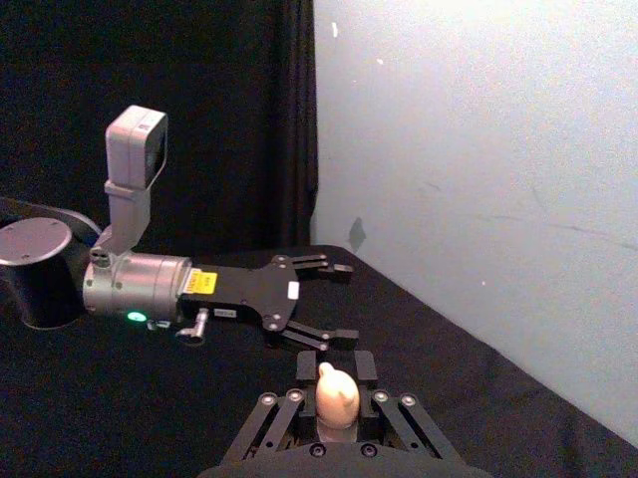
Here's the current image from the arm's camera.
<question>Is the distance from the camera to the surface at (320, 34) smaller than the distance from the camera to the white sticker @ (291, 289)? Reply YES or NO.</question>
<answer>NO</answer>
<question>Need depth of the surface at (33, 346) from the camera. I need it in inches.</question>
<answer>19.1 inches</answer>
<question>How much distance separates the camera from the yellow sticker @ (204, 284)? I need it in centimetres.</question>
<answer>33.2 centimetres</answer>
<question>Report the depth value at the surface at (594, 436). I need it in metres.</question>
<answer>0.360 metres</answer>
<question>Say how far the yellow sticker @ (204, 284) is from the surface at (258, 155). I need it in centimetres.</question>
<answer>66.4 centimetres</answer>
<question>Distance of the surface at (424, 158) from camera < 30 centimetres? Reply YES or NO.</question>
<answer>NO</answer>
